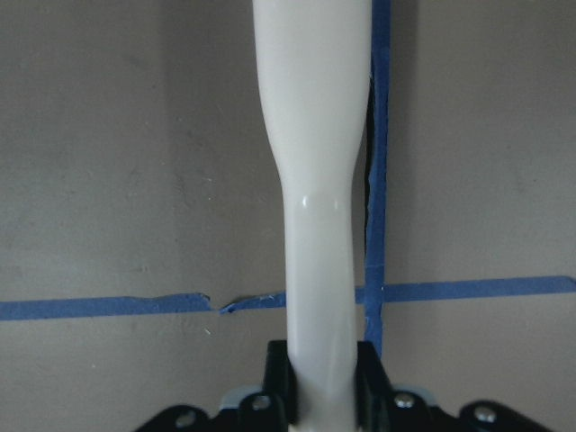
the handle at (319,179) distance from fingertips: 7.5 centimetres
